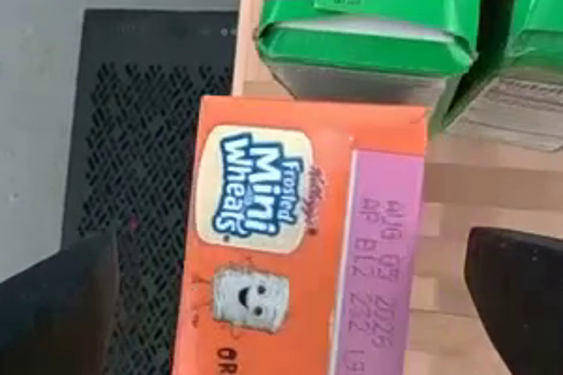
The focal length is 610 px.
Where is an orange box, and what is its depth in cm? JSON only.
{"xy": [297, 308], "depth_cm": 10.8}
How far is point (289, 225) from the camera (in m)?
0.109
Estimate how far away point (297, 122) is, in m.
0.111
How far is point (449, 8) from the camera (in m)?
0.105
